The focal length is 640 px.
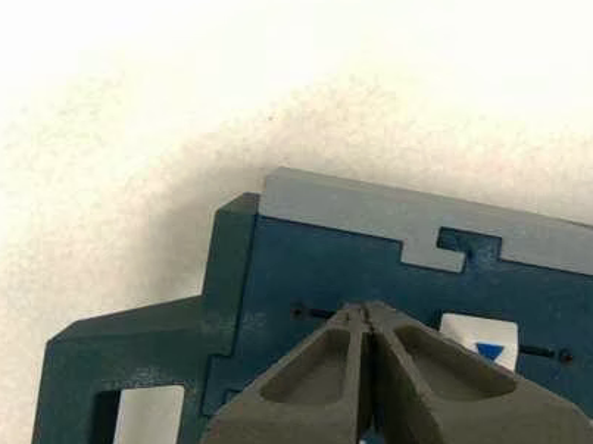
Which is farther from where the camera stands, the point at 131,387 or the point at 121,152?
the point at 121,152

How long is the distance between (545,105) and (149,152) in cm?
15.2

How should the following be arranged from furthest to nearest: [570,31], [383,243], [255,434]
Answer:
1. [570,31]
2. [383,243]
3. [255,434]

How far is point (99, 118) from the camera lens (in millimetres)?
242

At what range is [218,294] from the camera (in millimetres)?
161

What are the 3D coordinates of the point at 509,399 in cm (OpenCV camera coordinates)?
(2.9, 2.4, 8.5)

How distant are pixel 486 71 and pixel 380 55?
1.61 inches

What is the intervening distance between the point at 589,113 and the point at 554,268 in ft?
0.354

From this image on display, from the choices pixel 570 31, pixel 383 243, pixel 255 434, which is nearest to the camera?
pixel 255 434

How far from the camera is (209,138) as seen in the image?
0.794 ft

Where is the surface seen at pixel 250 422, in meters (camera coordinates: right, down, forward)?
(-0.006, 0.025, 0.081)

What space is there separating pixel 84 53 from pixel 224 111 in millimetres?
56

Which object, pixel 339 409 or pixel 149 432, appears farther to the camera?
pixel 149 432

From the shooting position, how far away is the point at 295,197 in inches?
6.25

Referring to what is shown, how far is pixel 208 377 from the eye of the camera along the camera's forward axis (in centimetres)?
16.3

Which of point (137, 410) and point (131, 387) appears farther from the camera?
point (137, 410)

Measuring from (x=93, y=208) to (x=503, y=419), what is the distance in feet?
0.647

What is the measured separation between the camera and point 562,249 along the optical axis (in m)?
0.159

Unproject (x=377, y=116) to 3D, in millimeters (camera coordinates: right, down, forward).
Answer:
(31, -40, 241)

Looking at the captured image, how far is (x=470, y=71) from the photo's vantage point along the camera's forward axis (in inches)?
9.40

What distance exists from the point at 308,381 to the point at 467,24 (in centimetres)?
18.3

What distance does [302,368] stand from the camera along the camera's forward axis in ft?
0.329

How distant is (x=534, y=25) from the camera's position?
9.32 inches
